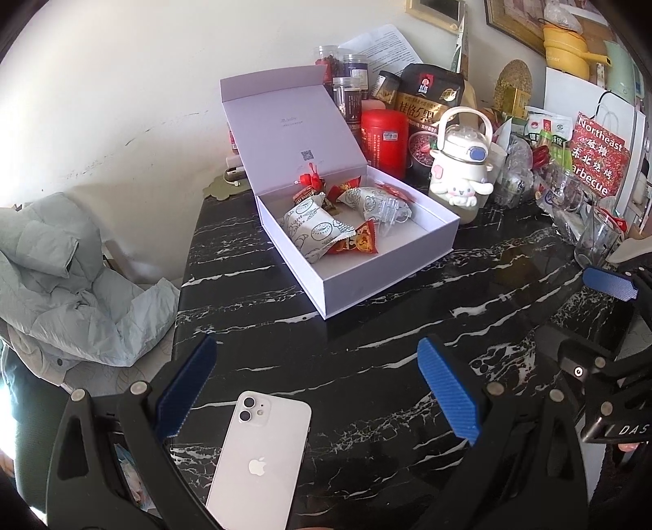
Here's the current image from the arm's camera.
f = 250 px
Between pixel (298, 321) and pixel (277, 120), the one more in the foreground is pixel (298, 321).
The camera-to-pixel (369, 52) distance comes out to 47 cm.
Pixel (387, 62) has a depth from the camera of 48 cm.
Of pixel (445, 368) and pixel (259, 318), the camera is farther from pixel (259, 318).
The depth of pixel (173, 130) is 51 cm.
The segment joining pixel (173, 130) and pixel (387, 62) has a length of 59 cm.
